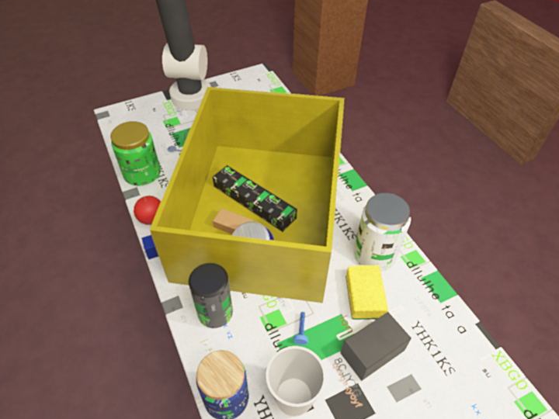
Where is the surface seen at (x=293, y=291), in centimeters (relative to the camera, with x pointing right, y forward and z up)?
(2.6, 83.2, -15.0)

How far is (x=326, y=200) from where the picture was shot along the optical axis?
1.01 m

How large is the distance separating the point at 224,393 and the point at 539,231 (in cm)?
175.2

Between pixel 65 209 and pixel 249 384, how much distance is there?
1.55m

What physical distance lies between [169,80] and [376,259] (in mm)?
2104

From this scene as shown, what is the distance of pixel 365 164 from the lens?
2.18 metres

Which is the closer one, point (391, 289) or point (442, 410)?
point (442, 410)

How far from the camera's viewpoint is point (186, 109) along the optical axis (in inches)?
47.53

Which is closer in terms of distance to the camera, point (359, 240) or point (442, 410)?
point (442, 410)

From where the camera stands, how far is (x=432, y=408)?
0.74 meters

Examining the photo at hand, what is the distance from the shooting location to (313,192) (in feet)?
3.36

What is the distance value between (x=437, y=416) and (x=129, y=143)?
0.76 meters

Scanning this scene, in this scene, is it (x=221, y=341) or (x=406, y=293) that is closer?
(x=221, y=341)

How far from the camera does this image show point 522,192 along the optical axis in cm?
207.3

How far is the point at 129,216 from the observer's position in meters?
1.96

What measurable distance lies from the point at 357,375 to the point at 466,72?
6.451 feet

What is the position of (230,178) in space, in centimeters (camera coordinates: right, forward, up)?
(-10.9, 100.2, 6.8)

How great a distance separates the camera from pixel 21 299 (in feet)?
5.59

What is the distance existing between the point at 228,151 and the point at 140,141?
231mm

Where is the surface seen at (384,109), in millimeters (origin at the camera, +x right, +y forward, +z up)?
(562, 2446, 538)

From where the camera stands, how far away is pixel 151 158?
99.7 centimetres
